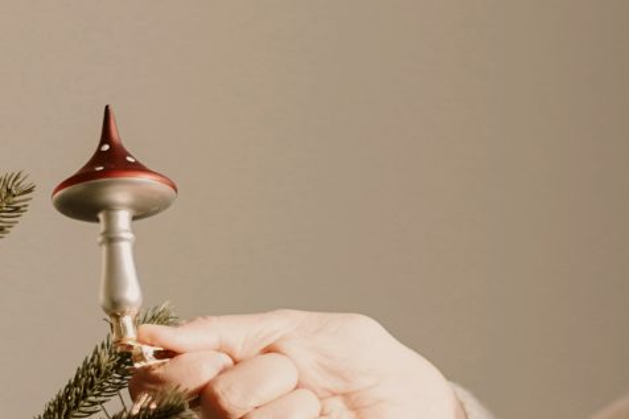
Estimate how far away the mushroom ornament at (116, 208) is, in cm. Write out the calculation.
Endpoints: (107, 106), (141, 366)
Real size: about 11.6 cm
Apparent size = sqrt((141 - 107)^2 + (366 - 106)^2) = 262 px
Focal length: about 3810 px
Distance = focal length * real size / apparent size = 3810 * 11.6 / 262 = 168.7 cm
